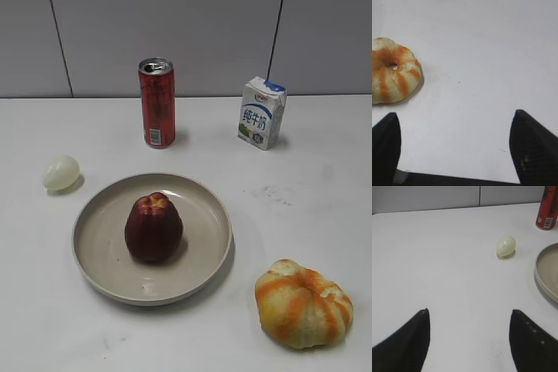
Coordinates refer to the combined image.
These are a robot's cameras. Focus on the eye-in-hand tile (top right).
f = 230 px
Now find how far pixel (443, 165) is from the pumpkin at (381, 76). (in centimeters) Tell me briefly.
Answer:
Looks like 14.1 centimeters.
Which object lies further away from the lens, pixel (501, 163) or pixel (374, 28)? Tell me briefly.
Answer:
Looks like pixel (374, 28).
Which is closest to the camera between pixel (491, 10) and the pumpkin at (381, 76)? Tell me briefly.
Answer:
That would be the pumpkin at (381, 76).
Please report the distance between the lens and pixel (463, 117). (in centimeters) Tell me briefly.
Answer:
Its depth is about 32.2 centimeters.
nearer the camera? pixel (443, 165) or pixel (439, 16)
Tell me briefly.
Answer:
It looks like pixel (443, 165) is nearer.
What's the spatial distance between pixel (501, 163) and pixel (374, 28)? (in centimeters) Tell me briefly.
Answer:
Estimated: 28.7 centimeters.
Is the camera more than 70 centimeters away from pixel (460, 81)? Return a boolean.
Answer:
False
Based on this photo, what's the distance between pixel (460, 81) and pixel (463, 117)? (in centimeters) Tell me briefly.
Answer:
Close to 5.4 centimeters.
